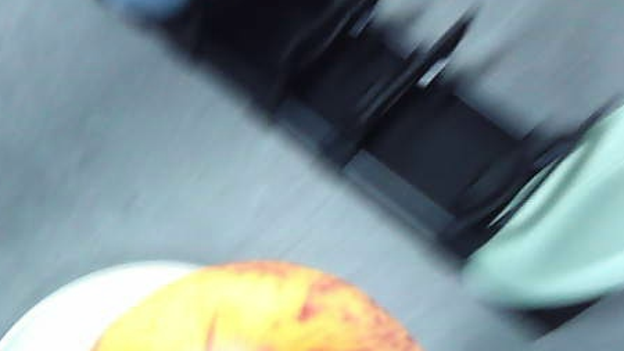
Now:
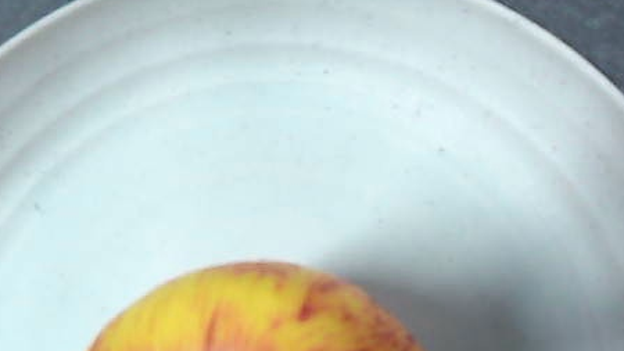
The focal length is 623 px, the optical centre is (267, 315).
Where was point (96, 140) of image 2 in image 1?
[92, 330]
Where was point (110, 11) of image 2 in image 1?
[106, 283]
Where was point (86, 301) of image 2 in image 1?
out of view
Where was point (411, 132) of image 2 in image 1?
hidden
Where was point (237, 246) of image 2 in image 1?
out of view
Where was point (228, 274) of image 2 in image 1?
moved
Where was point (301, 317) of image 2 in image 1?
moved
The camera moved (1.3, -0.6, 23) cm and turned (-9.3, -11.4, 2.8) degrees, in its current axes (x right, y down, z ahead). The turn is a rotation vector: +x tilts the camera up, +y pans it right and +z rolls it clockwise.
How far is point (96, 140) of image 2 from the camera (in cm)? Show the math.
Match in image 1: (92, 330)
Lens distortion: small
Without the rotation = (92, 330) rotated by (9.3, 11.4, -2.8) degrees = (218, 235)
Shift in x = 218 - 96 = 122 px
Pixels from centre = 218 - 267 = -49 px
Depth = (focal length * move right - pixels from centre * move ahead) / shift = (623 * 1.3 - (-49) * 23) / 122 = (809.9 - (-1127)) / 122 = 1936.9 / 122 = 15.9 cm
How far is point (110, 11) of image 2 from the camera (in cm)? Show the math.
Match in image 1: (106, 283)
Lens distortion: small
Without the rotation = (106, 283) rotated by (9.3, 11.4, -2.8) degrees = (228, 187)
Shift in y = 187 - 11 = 176 px
Pixels from centre = 187 - 315 = -128 px
Depth = (focal length * move down - pixels from centre * move ahead) / shift = (623 * (-0.6) - (-128) * 23) / 176 = (-373.8 - (-2944)) / 176 = 2570.2 / 176 = 14.6 cm
